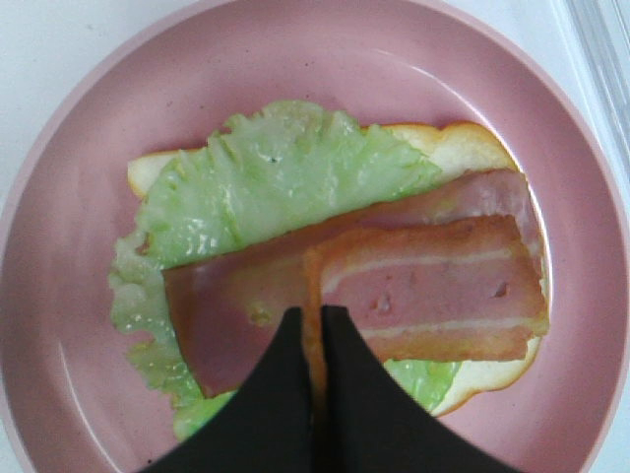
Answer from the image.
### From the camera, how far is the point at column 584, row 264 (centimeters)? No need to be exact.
18 cm

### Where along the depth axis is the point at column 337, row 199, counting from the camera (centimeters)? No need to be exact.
15 cm

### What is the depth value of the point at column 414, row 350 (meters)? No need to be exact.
0.15 m

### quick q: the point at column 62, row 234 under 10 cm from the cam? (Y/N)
N

